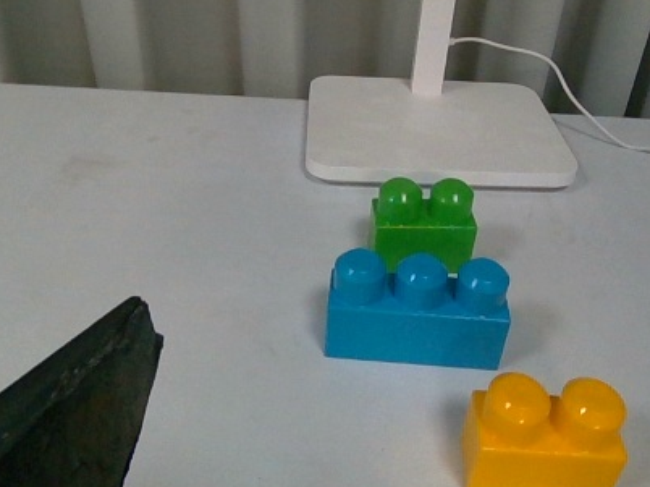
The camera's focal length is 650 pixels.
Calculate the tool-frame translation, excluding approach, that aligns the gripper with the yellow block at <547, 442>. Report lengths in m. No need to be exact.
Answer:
To center the yellow block at <547, 442> on the tool axis, the gripper moves 0.07 metres to the right and 0.15 metres down.
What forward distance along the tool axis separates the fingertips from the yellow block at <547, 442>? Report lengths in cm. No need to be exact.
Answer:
10 centimetres along the approach axis.
